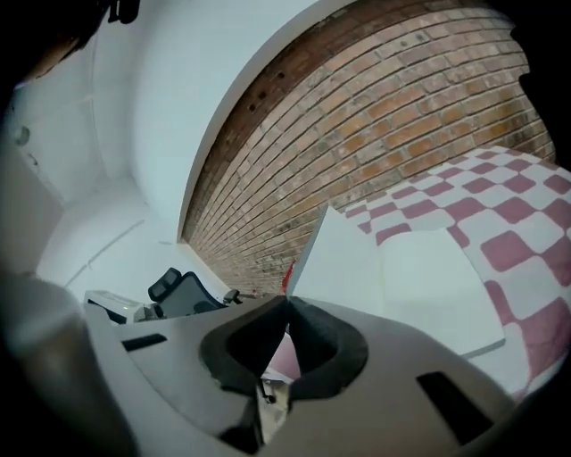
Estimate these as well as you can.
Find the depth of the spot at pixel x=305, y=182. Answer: Approximately 59.2 centimeters.
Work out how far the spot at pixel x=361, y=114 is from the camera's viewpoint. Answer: Approximately 35.0 centimeters.
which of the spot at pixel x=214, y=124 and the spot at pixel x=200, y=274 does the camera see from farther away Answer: The spot at pixel x=200, y=274.
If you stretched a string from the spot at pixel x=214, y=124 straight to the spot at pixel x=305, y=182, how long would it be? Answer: Approximately 51.9 centimeters.
